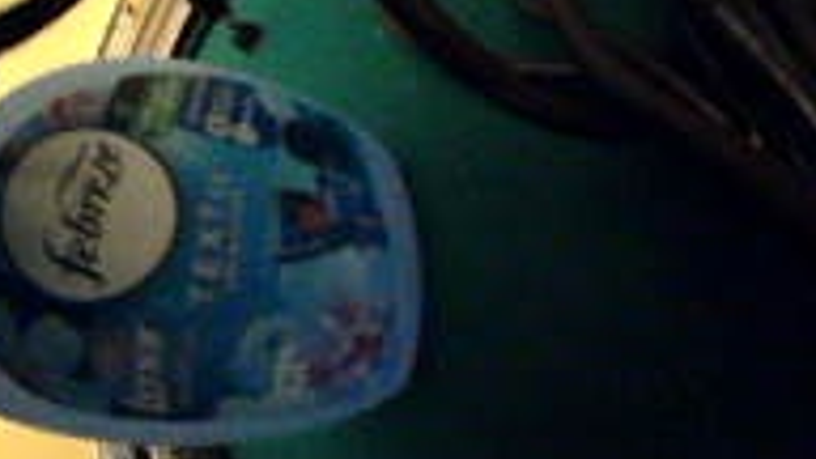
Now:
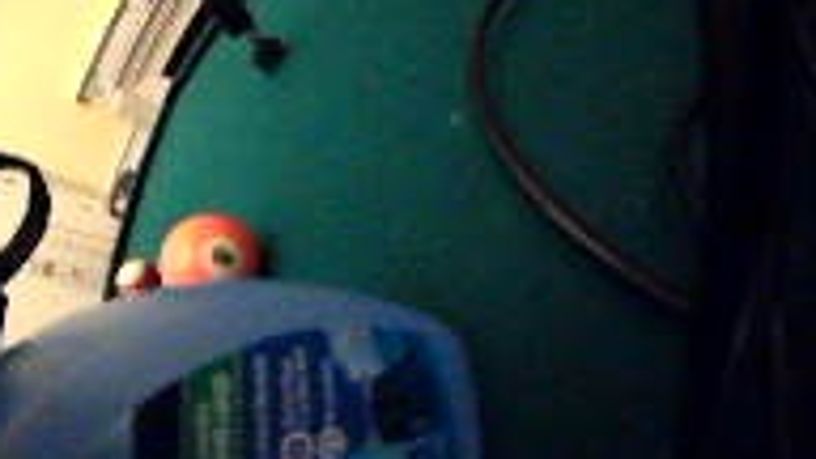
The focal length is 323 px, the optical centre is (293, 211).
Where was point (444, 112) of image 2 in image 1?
[371, 31]
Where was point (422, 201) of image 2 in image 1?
[358, 97]
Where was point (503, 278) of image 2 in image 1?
[416, 122]
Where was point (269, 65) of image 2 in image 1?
[247, 45]
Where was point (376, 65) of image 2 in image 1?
[325, 19]
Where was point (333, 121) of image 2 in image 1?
[297, 68]
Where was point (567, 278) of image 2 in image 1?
[460, 102]
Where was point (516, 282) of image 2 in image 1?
[425, 121]
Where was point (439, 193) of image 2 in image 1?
[369, 86]
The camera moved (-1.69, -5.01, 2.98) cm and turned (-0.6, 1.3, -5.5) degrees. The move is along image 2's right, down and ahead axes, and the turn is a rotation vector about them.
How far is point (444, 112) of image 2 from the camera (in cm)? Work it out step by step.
Match in image 1: (371, 31)
Lens distortion: too large to triangulate
Estimated depth ≈ 12.2 cm
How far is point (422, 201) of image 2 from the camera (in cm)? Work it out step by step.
Match in image 1: (358, 97)
Lens distortion: small
Without the rotation = (358, 97) rotated by (0.6, -1.3, 5.5) degrees = (361, 100)
Disparity in y = 100 − 201 = -101 px
Pixels from centre = 100 − 211 = -111 px
Depth = (focal length × move down − pixels from centre × move ahead) ÷ disparity = (323 × (-5.01) − (-111) × 2.98) ÷ (-101) = (-1618.23 − (-330.78)) ÷ (-101) = -1287.45 ÷ (-101) = 12.7 cm
